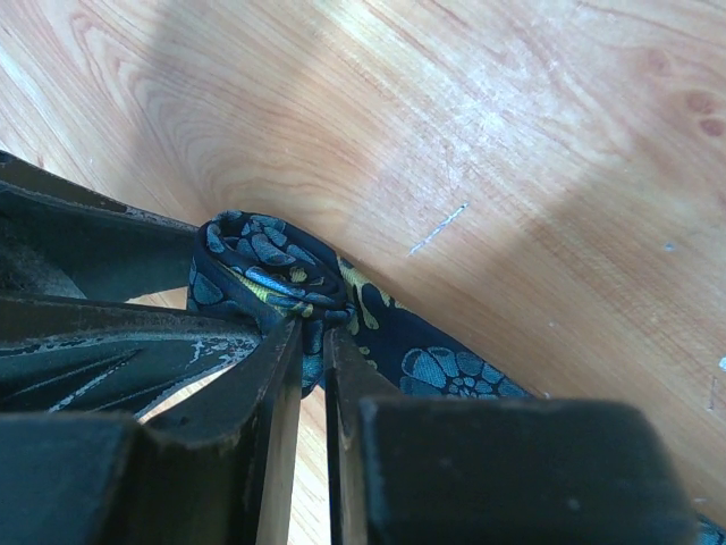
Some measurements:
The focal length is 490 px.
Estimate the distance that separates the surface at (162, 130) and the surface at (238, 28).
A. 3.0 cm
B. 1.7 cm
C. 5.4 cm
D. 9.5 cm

C

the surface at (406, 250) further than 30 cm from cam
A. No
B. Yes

A

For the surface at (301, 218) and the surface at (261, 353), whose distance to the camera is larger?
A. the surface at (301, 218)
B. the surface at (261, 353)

A

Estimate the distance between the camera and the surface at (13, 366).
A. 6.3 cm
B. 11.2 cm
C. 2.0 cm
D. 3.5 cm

B

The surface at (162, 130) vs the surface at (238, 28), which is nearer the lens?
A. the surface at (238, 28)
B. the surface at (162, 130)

A

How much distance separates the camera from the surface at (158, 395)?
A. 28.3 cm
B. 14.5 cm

B

